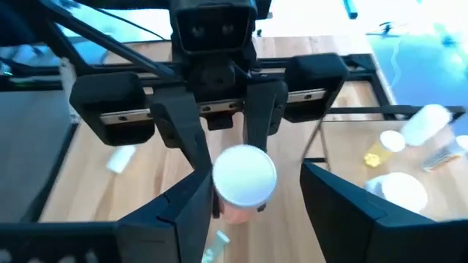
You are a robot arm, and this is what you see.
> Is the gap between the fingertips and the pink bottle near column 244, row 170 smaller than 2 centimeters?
Yes.
